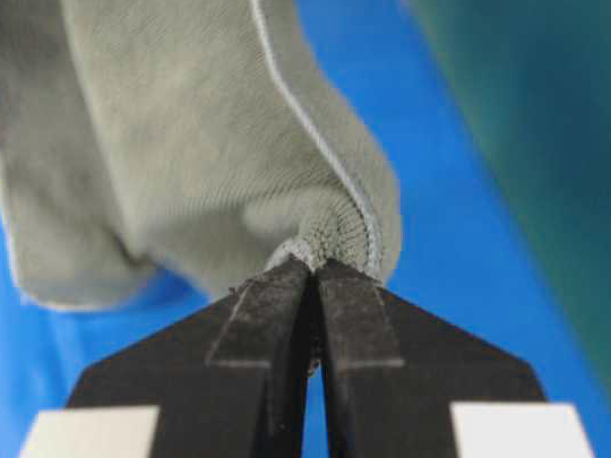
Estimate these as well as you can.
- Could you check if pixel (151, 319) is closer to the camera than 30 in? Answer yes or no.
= yes
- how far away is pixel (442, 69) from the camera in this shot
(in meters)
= 0.783
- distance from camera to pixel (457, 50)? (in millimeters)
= 747
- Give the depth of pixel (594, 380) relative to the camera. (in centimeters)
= 61.1
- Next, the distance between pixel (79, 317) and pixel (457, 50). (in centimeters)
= 44.7
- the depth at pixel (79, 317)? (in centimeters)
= 60.1
